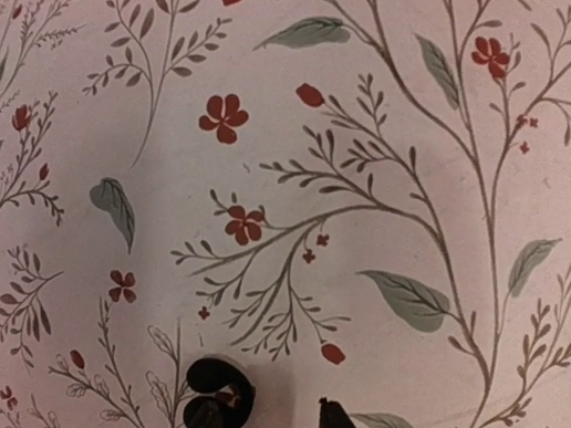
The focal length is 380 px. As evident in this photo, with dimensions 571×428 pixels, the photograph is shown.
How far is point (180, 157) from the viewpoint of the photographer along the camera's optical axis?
0.122 metres

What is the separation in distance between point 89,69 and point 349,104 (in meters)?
0.101

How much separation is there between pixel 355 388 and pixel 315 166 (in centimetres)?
7.3

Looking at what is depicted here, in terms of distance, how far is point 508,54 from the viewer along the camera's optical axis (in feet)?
0.364

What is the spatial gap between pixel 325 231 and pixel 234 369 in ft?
0.178

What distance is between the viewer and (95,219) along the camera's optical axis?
12.4 centimetres

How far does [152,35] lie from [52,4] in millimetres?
64

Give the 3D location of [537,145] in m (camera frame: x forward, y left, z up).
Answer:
(0.109, -0.086, 0.024)

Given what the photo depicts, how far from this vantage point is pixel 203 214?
0.394ft

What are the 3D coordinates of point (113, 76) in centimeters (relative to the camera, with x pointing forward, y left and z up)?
(12.6, 6.4, 5.2)

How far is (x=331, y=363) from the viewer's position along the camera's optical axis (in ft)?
0.373

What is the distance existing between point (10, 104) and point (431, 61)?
0.562ft

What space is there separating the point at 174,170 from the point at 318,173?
4.7cm

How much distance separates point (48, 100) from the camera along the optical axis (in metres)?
0.130

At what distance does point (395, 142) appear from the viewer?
11.4 centimetres

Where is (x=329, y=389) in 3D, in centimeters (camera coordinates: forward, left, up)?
(11.3, -1.5, -5.7)

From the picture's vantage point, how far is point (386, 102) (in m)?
0.115

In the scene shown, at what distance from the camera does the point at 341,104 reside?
0.117 metres
